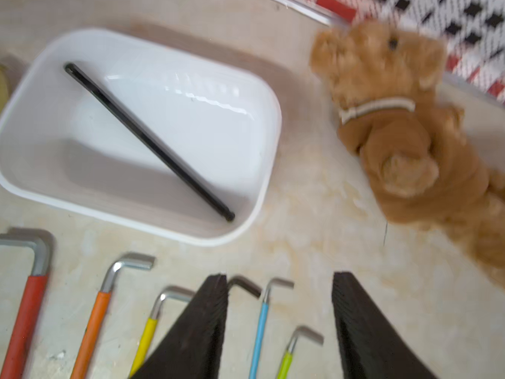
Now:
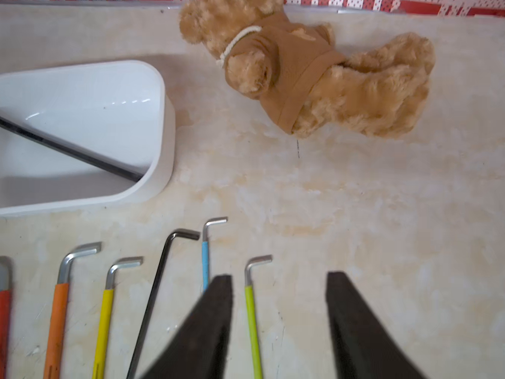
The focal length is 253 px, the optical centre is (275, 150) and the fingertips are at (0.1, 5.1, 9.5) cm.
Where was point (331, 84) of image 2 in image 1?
[483, 216]
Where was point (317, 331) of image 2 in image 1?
out of view
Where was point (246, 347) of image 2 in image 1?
out of view
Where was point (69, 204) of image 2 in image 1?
[141, 226]
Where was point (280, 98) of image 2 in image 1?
[416, 201]
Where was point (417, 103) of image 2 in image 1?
out of view
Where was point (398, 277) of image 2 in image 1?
out of view
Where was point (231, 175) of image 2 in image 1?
[309, 235]
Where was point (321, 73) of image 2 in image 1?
[476, 197]
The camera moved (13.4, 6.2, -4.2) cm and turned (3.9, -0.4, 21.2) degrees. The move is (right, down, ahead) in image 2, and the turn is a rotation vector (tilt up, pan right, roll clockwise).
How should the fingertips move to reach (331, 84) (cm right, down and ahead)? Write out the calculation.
Same point in image 1: (483, 216)
Lens distortion: small
Corrected for the turn = (483, 216) rotated by (-3.9, 0.4, -21.2) degrees = (501, 153)
Parallax in x = 501 - 331 = 170 px
Pixels from centre = 501 - 275 = 226 px
Depth = (focal length * move right - pixels from centre * move ahead) / parallax = (253 * 13.4 - 226 * (-4.2)) / 170 = (3390.2 - (-949.2)) / 170 = 4339.4 / 170 = 25.5 cm
Right of the camera ~ 5.7 cm
Down from the camera ~ -6.2 cm
Offset = (right, down, depth) - fingertips = (5.7, -6.2, 25.5) - (0.1, 5.1, 9.5) = (5.6, -11.3, 16.0) cm
Between the fingers? no
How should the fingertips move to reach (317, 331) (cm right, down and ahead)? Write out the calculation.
Same point in image 1: out of view, so can't triangulate
Estimated depth ~ 26.8 cm
Right of the camera ~ 4.5 cm
Down from the camera ~ 17.9 cm
Offset = (right, down, depth) - fingertips = (4.5, 17.9, 26.8) - (0.1, 5.1, 9.5) = (4.4, 12.8, 17.3) cm
Between the fingers? no
